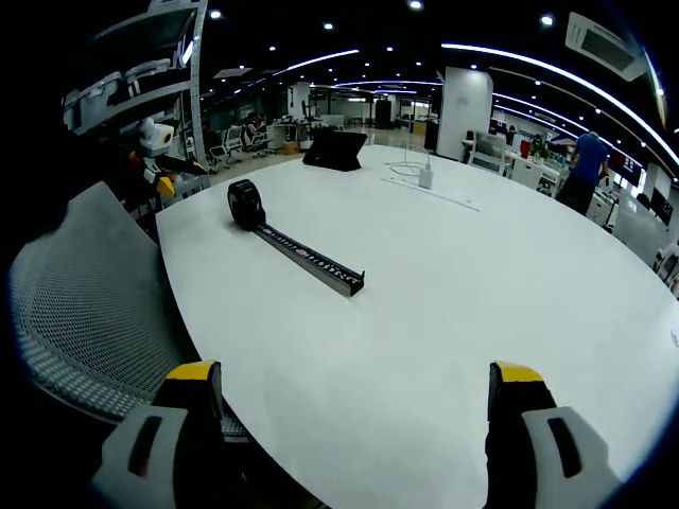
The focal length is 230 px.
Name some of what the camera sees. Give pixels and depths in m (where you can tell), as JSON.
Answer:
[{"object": "case", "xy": [245, 205], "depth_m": 0.358}, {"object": "mesh chair", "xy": [85, 308]}, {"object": "blade", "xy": [310, 261], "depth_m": 0.296}]

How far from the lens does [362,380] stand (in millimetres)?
182

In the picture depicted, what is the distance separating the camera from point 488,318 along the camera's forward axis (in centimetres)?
23.2

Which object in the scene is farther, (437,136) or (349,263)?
(437,136)

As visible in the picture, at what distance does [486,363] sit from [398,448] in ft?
0.411

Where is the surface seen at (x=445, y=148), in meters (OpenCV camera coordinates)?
(2.366, -2.717, 4.667)

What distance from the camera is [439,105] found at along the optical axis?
4.284 m

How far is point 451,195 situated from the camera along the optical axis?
1.811 feet

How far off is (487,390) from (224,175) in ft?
14.622

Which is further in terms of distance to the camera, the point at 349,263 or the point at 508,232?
the point at 508,232

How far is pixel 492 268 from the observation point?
30.7 centimetres

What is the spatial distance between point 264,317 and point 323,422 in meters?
0.132

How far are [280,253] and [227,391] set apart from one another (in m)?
0.214

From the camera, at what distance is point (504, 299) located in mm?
254

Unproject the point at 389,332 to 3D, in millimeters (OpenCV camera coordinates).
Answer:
(44, 75, 224)

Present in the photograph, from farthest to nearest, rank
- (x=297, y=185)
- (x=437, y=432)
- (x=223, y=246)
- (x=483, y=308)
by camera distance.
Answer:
(x=297, y=185) → (x=223, y=246) → (x=483, y=308) → (x=437, y=432)

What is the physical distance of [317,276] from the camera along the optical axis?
0.287m

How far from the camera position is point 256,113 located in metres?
4.885
